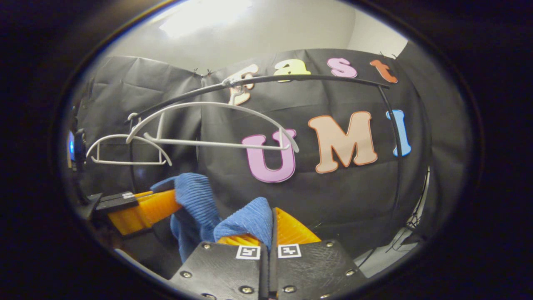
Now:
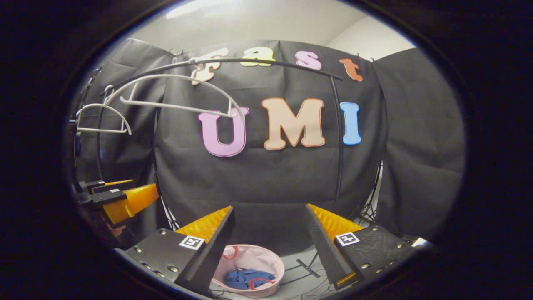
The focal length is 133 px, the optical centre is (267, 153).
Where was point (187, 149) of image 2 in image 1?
[232, 176]
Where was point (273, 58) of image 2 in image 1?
[307, 70]
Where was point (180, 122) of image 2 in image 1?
[223, 148]
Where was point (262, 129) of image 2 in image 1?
[312, 151]
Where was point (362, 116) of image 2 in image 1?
[408, 122]
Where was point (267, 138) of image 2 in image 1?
[318, 161]
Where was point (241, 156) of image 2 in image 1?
[291, 180]
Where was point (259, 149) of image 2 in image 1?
[310, 173]
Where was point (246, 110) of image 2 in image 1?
[293, 132]
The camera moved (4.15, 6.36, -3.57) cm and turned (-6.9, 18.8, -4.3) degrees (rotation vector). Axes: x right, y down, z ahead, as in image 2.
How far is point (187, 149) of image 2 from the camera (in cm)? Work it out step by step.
Match in image 1: (232, 176)
Lens distortion: too large to triangulate
Depth by eye ≈ 65.8 cm
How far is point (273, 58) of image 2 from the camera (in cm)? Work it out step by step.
Match in image 1: (307, 70)
Lens distortion: too large to triangulate
Depth by eye ≈ 69.1 cm
